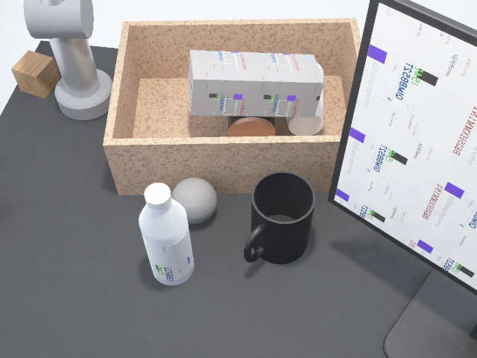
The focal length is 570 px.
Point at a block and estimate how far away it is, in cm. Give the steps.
Pixel: (36, 74)
Endpoints: (21, 59), (52, 88)
Size in pixels = sqrt((52 - 21)^2 + (88 - 59)^2) = 42 px
True size: about 7.0 cm
Depth = focal length * true size / size in pixels = 570 * 7.0 / 42 = 95.0 cm
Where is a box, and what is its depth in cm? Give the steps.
Pixel: (253, 84)
Endpoints: (255, 115), (256, 52)
Size in pixels = sqrt((256 - 255)^2 + (115 - 52)^2) = 63 px
True size: about 9.2 cm
Depth = focal length * true size / size in pixels = 570 * 9.2 / 63 = 83.2 cm
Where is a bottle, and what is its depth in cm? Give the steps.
Pixel: (166, 236)
Endpoints: (143, 238), (188, 229)
Size in pixels = sqrt((188 - 143)^2 + (238 - 229)^2) = 46 px
True size: about 5.5 cm
Depth = focal length * true size / size in pixels = 570 * 5.5 / 46 = 68.2 cm
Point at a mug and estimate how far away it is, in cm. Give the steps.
Pixel: (280, 206)
Endpoints: (274, 263), (287, 171)
Size in pixels = sqrt((287 - 274)^2 + (263 - 171)^2) = 93 px
True size: about 13.2 cm
Depth = focal length * true size / size in pixels = 570 * 13.2 / 93 = 80.9 cm
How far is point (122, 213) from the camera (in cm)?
85.6
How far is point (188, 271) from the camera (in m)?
0.779
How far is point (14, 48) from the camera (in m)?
2.211
